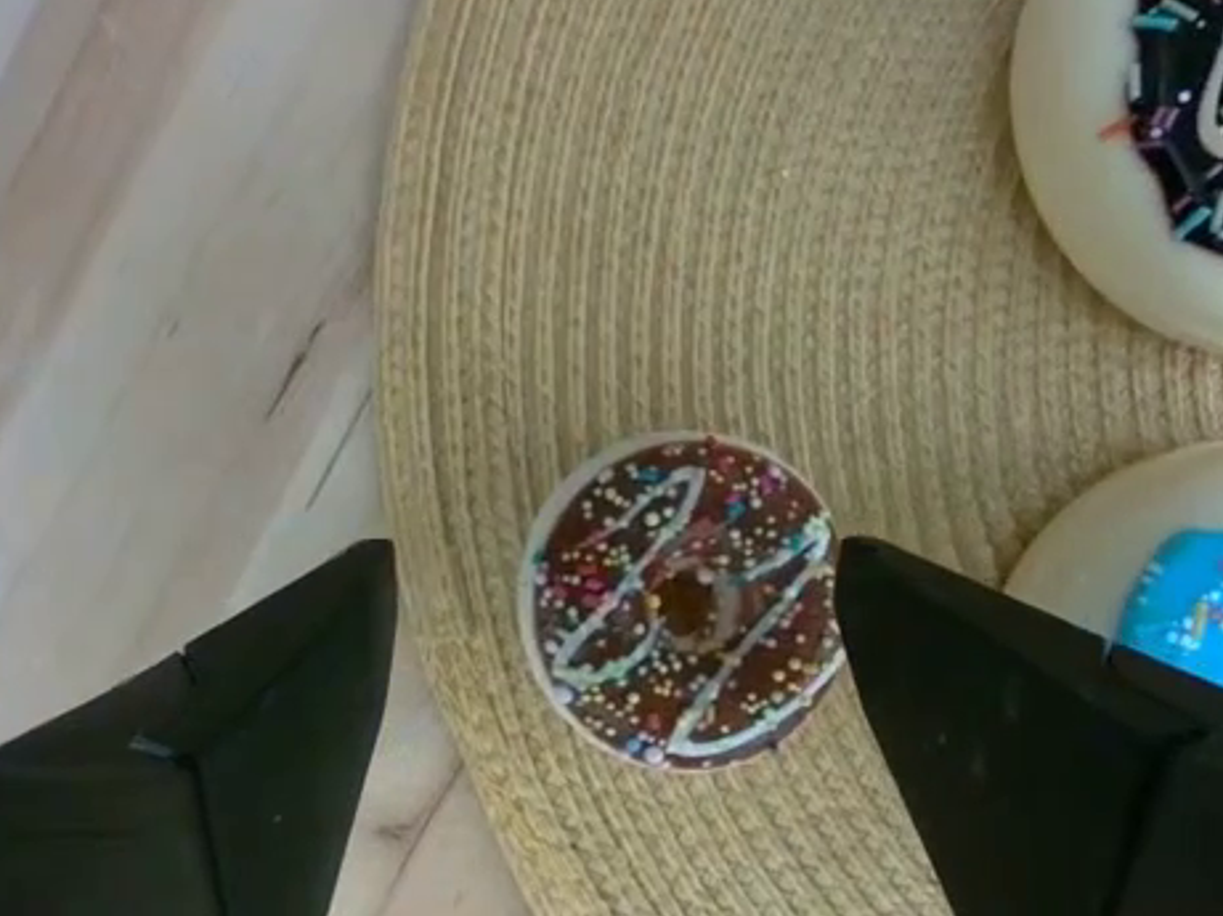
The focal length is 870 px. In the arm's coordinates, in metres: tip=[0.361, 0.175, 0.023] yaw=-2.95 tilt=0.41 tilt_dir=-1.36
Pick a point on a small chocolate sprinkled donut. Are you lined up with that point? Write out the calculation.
Small chocolate sprinkled donut: pixel (685, 638)
Spot straight below the gripper: (636, 580)
Gap right in the image: about 0.007 m
Gap up in the image: about -0.008 m
Image right, in the arm's axes = (cos(yaw), sin(yaw)) = (cos(-2.95), sin(-2.95)) = (-0.982, -0.190)
Image up, in the arm's axes = (-sin(yaw), cos(yaw)) = (0.190, -0.982)
Move = gap right * image right + gap up * image up = 0.007 * (-0.982, -0.190) + (-0.008) * (0.190, -0.982) = (-0.008, 0.007) m
New position = tip + move = (0.361, 0.175) + (-0.008, 0.007) = (0.353, 0.182) m
Length of the move = sqrt((-0.008)^2 + 0.007^2) = 0.011 m
Lined up (within 0.02 m)? 0.011 < 0.02, so yes
